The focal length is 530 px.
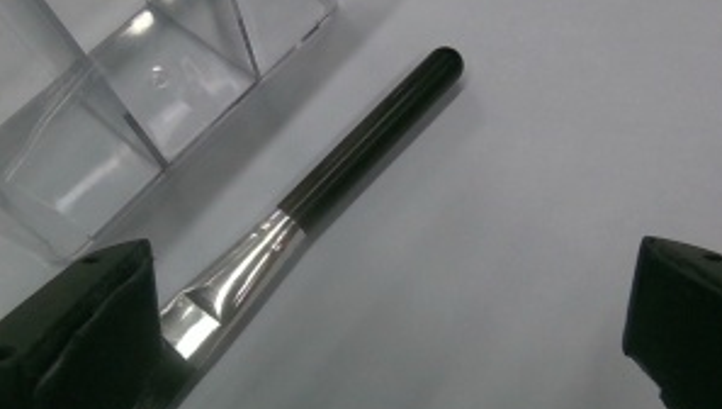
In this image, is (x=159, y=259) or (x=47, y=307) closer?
(x=47, y=307)

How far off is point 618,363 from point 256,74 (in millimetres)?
134

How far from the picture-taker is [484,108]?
169 mm

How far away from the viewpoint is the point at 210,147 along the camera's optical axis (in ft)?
0.540

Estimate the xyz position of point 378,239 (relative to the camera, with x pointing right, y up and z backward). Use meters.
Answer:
(0.005, -0.010, -0.151)

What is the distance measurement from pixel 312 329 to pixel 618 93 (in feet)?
0.394

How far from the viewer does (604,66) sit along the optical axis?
6.88 inches

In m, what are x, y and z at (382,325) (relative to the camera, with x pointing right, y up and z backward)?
(0.006, -0.032, -0.141)

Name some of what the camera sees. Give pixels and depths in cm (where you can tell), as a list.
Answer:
- thick black-handled brush [334, 191]: 14.8 cm
- clear plastic organiser [103, 81]

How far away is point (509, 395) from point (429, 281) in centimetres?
3.6

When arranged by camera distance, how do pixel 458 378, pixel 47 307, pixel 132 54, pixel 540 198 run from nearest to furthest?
1. pixel 47 307
2. pixel 458 378
3. pixel 540 198
4. pixel 132 54

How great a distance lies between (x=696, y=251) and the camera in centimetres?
8.5

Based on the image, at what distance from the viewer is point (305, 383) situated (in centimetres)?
13.5

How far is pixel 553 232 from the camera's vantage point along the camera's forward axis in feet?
0.497

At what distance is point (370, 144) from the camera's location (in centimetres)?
15.3

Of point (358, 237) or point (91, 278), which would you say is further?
point (358, 237)

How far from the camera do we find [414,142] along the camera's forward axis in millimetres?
164

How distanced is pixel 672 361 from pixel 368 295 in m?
0.077
